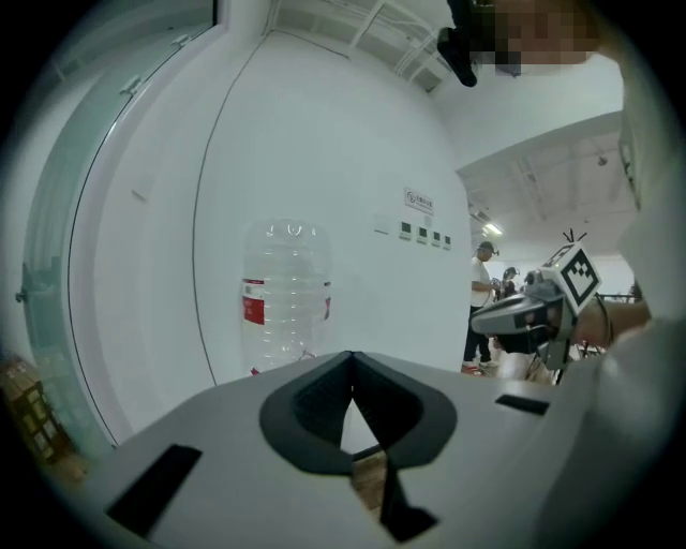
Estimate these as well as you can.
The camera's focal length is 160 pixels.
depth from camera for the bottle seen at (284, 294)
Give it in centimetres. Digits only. 34.3
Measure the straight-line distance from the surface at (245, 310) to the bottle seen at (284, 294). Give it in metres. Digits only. 0.116
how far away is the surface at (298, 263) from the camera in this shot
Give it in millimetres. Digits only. 355
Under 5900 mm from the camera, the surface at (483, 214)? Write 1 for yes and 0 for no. 1
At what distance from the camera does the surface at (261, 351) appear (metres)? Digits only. 0.359
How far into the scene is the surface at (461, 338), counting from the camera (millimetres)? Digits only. 1103
